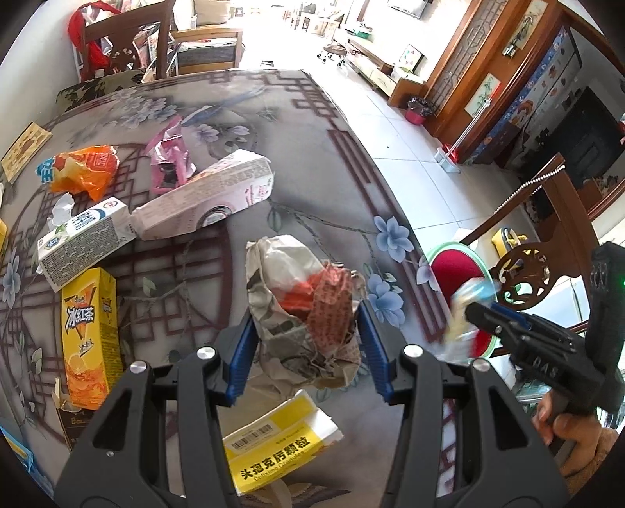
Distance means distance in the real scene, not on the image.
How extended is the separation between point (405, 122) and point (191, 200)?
2407 millimetres

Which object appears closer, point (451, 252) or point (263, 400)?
point (263, 400)

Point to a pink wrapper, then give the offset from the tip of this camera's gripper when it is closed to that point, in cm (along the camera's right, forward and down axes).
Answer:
[170,164], offset (-13.2, 6.0, -11.1)

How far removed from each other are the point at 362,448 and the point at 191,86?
63.7 cm

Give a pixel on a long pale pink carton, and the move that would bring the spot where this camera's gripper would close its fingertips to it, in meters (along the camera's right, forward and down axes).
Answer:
[207,195], offset (-0.093, 0.069, -0.079)

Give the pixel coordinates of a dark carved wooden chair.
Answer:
[524,274]

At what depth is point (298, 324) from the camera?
0.299 feet

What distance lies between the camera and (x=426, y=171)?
1.686 metres

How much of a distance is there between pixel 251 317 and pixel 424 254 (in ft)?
0.866

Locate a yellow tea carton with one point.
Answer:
[90,336]

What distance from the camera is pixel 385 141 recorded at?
1.743 m

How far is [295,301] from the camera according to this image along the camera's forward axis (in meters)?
0.093

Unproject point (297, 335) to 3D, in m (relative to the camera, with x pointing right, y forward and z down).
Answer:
(-0.005, 0.091, 0.036)

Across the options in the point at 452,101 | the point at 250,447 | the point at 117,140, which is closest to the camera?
the point at 250,447

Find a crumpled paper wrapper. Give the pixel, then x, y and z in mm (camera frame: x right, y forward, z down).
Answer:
(301, 305), at (-4, 92, 23)

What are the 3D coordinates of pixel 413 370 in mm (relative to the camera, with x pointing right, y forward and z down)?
(34, 67, 42)

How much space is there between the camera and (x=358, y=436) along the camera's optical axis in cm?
17.6

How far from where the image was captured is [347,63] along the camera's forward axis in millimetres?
2513

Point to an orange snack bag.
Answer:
(84,172)

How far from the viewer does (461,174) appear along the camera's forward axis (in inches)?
72.64

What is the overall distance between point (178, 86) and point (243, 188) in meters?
0.368

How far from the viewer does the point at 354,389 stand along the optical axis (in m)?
0.199

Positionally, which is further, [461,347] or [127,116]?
[127,116]
